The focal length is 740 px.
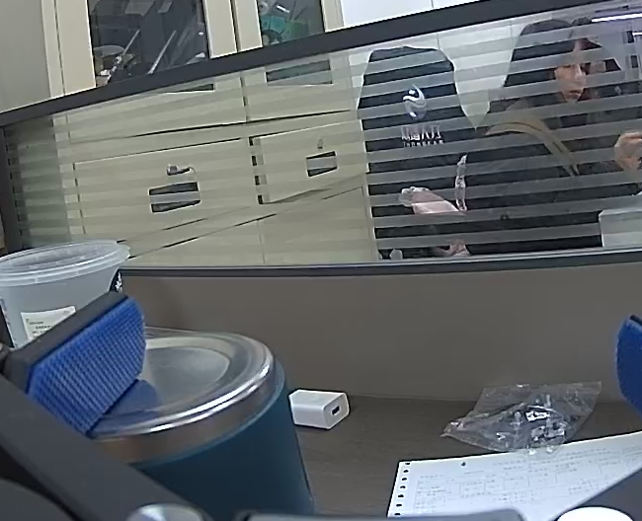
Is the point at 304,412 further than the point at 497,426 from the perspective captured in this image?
Yes

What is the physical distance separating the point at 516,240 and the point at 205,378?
47.9 cm

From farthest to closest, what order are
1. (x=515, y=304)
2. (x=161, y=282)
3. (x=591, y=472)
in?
(x=161, y=282), (x=515, y=304), (x=591, y=472)

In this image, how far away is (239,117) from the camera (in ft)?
2.31

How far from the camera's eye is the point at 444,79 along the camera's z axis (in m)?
0.58

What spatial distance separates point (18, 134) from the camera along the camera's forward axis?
3.029 ft

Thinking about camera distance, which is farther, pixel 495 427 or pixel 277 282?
pixel 277 282

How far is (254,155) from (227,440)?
59.2 cm

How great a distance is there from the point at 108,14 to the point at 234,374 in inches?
37.85

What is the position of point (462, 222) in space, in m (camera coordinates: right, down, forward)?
(0.117, -0.031, 0.604)

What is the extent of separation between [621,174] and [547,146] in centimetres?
6.3

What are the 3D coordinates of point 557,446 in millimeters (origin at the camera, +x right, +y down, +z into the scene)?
(169, 141, 509)

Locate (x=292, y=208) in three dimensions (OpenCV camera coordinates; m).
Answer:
(-0.027, -0.049, 0.695)

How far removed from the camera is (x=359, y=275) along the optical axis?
2.160 ft

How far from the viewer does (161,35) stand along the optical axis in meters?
1.08

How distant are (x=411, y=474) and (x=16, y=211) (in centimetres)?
68.2

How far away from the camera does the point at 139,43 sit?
3.424ft

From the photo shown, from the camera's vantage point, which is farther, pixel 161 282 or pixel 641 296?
pixel 161 282

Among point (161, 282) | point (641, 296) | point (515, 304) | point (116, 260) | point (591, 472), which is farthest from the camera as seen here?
point (161, 282)

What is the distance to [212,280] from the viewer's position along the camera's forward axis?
756 millimetres

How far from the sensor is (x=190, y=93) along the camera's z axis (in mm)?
735

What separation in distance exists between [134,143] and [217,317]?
0.709ft

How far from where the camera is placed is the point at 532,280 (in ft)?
1.88
